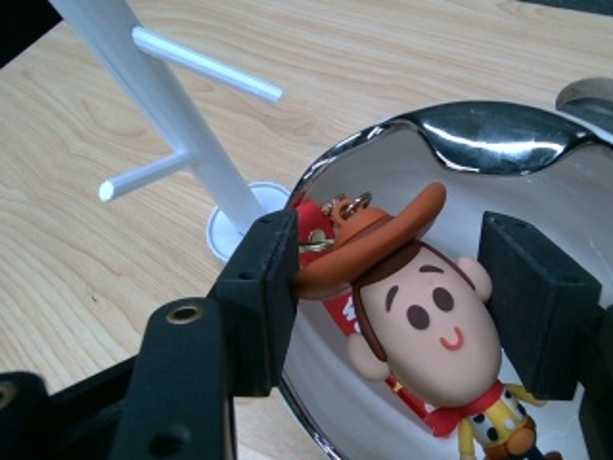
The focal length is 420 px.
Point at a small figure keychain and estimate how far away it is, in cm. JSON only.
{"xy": [426, 342], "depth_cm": 8.4}
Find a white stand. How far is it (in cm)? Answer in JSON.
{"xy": [129, 48], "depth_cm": 14.3}
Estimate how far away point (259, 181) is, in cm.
28.4
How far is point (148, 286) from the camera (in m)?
0.257
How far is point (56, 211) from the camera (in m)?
0.310
